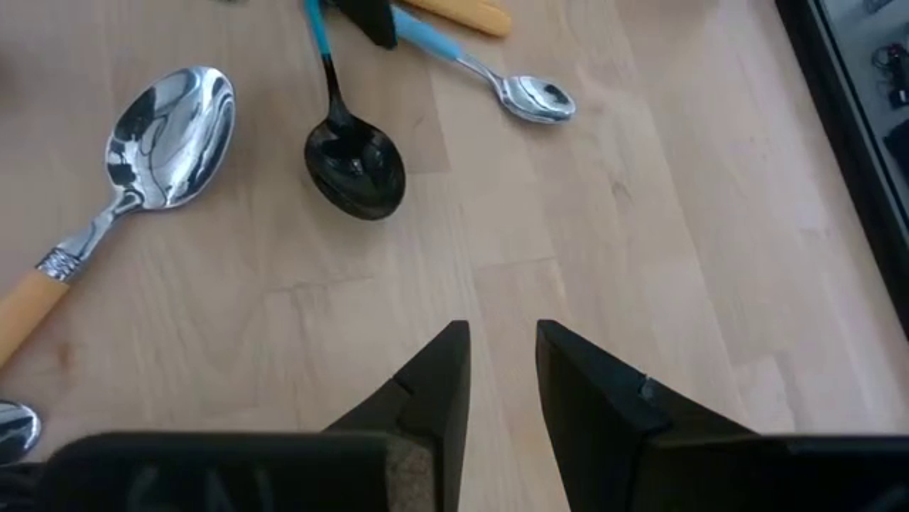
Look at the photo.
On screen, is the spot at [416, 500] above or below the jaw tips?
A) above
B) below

B

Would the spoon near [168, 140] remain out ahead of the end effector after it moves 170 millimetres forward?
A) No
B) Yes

A

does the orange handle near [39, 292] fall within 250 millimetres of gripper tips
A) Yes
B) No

A

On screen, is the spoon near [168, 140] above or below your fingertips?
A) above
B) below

A

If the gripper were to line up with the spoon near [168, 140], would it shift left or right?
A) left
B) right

A

